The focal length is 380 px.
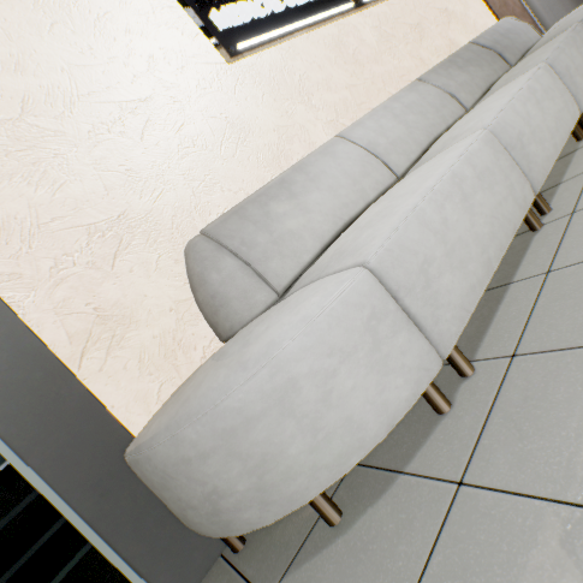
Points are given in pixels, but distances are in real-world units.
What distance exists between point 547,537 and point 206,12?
9.56ft

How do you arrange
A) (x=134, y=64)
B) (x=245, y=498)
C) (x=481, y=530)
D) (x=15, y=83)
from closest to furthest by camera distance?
(x=481, y=530)
(x=245, y=498)
(x=15, y=83)
(x=134, y=64)

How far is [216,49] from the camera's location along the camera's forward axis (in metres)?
2.35

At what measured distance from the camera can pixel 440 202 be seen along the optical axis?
1.51 metres

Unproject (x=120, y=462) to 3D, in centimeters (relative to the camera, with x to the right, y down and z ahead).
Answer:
(-67, 67, 156)

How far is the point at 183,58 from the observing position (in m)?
2.22

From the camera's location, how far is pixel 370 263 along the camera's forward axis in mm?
1269

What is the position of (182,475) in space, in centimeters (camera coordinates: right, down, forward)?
(-35, 58, 127)

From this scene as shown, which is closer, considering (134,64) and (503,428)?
(503,428)

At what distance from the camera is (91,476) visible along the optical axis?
59.3 inches

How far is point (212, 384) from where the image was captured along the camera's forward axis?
122 cm

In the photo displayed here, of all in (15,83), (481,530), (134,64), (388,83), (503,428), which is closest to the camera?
(481,530)

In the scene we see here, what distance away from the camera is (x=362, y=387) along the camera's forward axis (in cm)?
117

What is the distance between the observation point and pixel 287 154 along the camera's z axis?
7.89 ft

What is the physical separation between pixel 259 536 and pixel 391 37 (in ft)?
12.5

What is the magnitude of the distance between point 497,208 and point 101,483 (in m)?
1.98

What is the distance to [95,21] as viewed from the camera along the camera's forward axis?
202cm

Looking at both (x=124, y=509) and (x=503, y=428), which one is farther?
(x=124, y=509)

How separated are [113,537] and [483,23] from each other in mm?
5742

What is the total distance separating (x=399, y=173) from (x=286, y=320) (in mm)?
1595

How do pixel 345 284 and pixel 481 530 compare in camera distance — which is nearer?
pixel 481 530

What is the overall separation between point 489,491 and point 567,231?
132 centimetres

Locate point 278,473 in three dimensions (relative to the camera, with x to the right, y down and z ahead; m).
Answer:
(-0.04, 0.54, 1.17)
